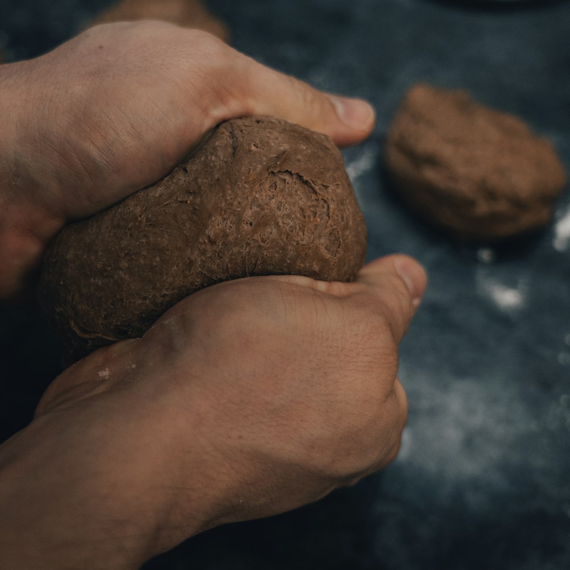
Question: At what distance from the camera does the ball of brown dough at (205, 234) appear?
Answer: 340 millimeters.

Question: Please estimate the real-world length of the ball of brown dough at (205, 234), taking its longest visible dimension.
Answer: 135 millimeters or so.

